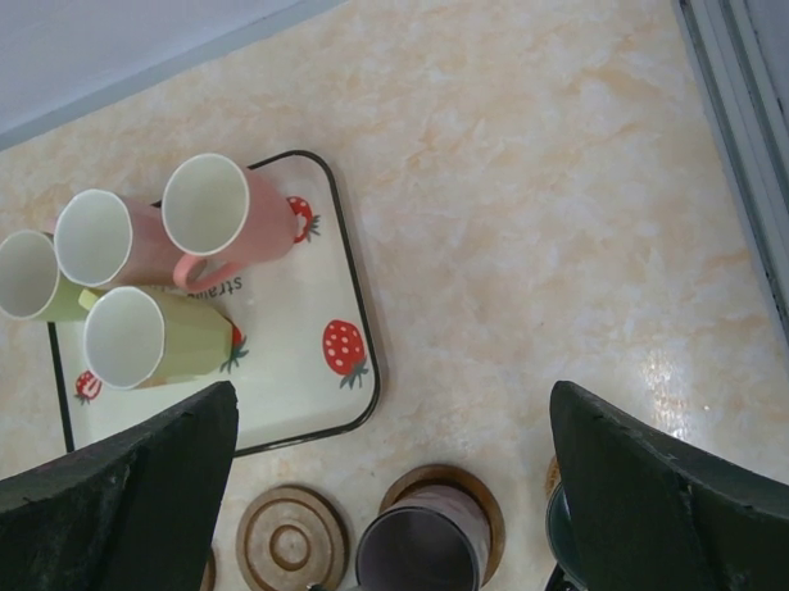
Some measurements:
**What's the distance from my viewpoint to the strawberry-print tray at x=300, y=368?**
Around 52.0 cm.

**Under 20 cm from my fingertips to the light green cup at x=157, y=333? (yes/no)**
no

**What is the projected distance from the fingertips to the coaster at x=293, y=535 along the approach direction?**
9.0 cm forward.

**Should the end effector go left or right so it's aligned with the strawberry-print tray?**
It's left for the strawberry-print tray.

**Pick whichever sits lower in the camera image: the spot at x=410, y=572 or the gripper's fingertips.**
The spot at x=410, y=572 is lower in the camera image.

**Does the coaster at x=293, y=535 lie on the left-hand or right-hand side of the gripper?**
Hmm, left.

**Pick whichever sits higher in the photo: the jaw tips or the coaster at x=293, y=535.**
The jaw tips are higher in the photo.

